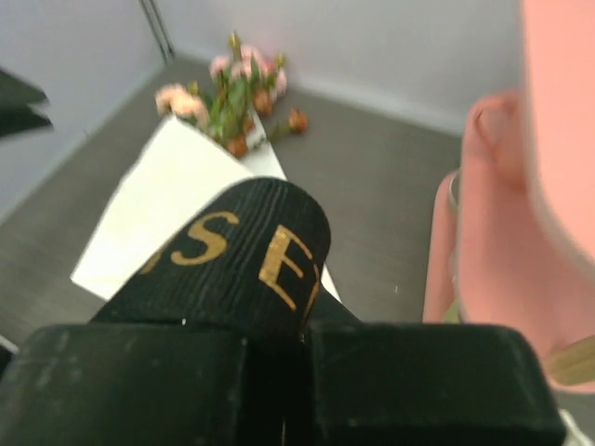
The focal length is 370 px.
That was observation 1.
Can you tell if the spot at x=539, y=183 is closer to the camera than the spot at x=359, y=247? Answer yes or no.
Yes
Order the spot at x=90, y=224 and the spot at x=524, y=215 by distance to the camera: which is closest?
spot at x=524, y=215
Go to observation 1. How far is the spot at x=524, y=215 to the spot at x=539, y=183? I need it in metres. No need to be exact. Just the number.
0.20
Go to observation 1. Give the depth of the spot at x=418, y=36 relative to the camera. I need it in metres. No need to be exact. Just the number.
0.64
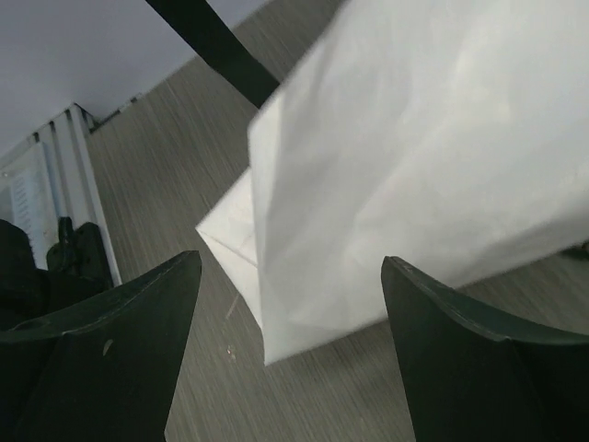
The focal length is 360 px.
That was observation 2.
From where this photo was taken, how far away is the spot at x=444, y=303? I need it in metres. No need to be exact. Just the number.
0.09
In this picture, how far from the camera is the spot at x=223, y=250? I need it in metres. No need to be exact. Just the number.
0.29
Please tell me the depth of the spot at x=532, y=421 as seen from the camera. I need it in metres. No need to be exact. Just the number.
0.06
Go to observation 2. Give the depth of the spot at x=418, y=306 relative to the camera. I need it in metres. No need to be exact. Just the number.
0.11
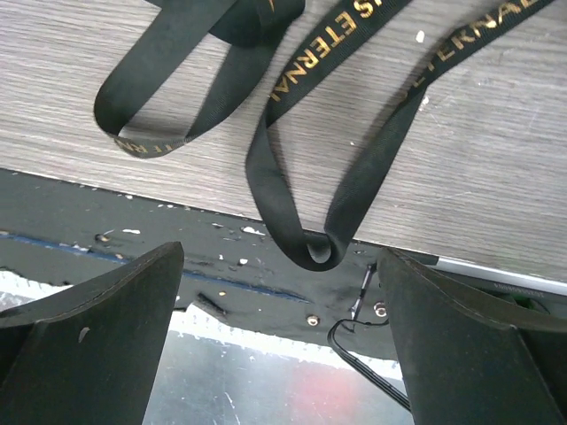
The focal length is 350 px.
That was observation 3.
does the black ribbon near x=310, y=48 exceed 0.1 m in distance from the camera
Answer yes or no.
Yes
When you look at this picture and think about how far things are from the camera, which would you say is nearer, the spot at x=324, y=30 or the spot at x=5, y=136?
spot at x=324, y=30
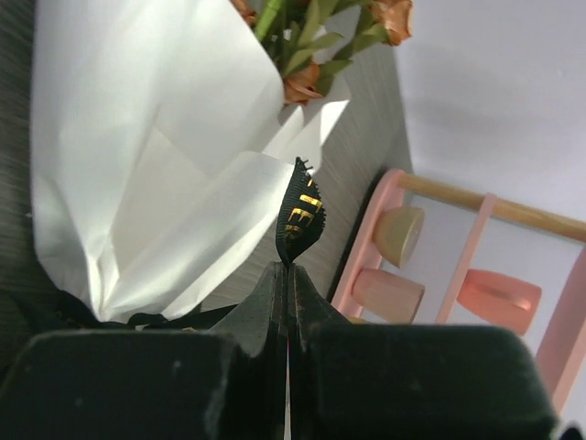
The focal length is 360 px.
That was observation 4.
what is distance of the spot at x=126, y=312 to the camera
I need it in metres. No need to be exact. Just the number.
0.17
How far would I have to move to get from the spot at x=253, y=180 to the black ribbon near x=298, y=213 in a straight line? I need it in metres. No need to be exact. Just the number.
0.05
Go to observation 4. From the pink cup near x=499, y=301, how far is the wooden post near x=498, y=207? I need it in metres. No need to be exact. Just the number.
0.16
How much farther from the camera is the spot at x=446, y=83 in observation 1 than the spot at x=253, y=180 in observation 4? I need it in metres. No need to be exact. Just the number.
0.51
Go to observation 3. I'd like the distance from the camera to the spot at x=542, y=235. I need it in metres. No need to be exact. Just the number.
0.22
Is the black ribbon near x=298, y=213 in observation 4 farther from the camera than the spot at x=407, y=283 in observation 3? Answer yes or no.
Yes
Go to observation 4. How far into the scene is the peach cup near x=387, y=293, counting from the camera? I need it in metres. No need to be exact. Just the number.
0.61
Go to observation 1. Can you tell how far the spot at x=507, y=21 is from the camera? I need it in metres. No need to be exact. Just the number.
0.56
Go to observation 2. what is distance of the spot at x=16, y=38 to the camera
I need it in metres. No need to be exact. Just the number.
0.42
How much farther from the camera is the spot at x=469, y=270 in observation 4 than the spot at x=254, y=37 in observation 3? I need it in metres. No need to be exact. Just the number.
0.39
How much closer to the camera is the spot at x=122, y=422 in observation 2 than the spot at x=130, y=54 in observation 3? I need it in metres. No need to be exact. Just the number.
0.11
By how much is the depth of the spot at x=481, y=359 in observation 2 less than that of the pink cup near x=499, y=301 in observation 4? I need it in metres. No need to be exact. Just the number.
0.45
